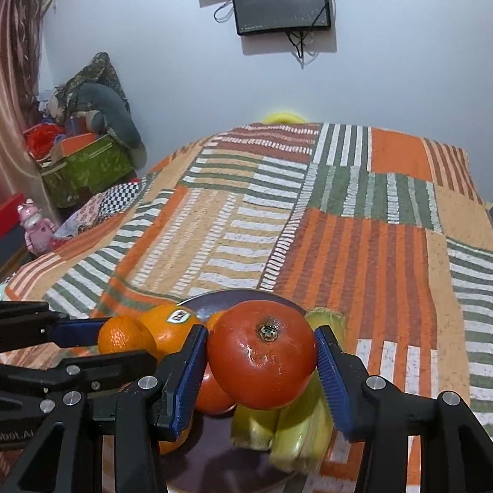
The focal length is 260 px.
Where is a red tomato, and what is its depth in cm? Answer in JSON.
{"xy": [262, 354], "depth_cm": 9.5}
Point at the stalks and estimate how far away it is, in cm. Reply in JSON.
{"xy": [301, 425], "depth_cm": 12.8}
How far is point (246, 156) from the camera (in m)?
0.43
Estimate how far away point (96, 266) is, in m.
0.36
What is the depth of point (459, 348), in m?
0.18
